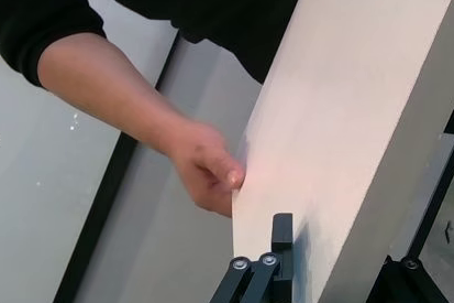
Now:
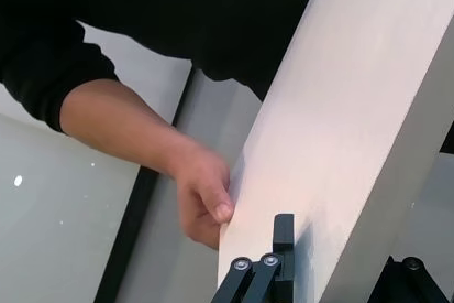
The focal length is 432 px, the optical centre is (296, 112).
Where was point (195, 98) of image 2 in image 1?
[178, 61]
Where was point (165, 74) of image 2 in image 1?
[151, 37]
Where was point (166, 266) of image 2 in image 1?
[149, 217]
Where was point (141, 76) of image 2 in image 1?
[128, 38]
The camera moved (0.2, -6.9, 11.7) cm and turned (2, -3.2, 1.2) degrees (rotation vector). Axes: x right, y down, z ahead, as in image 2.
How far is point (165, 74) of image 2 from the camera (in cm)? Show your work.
In image 1: (151, 37)
Lens distortion: small
Without the rotation = (151, 37) rotated by (-2, 3.2, -1.2) degrees = (177, 56)
Parallax in y = 56 - 74 = -18 px
Pixels from centre = 56 - 112 = -56 px
Depth = (focal length * move down - pixels from centre * move ahead) / parallax = (432 * (-6.9) - (-56) * 11.7) / (-18) = (-2980.8 - (-655.2)) / (-18) = -2325.6 / (-18) = 129.2 cm
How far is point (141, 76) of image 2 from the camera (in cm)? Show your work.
In image 1: (128, 38)
Lens distortion: small
Without the rotation = (128, 38) rotated by (-2, 3.2, -1.2) degrees = (155, 58)
Parallax in y = 58 - 76 = -18 px
Pixels from centre = 58 - 112 = -54 px
Depth = (focal length * move down - pixels from centre * move ahead) / parallax = (432 * (-6.9) - (-54) * 11.7) / (-18) = (-2980.8 - (-631.8)) / (-18) = -2349 / (-18) = 130.5 cm
